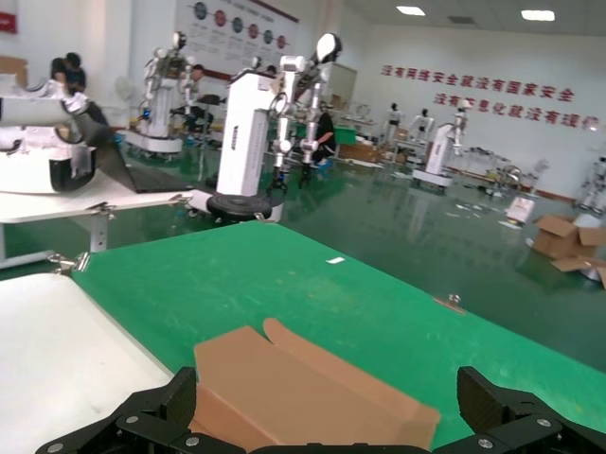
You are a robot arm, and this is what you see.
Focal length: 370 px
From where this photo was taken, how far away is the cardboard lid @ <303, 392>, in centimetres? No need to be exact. 50 centimetres
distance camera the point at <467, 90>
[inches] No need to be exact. 240 inches
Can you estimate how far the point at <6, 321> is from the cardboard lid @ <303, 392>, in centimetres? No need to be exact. 46 centimetres
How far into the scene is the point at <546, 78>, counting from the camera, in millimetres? 5478 millimetres
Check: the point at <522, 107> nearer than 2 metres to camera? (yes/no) No
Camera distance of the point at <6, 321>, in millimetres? 559 millimetres
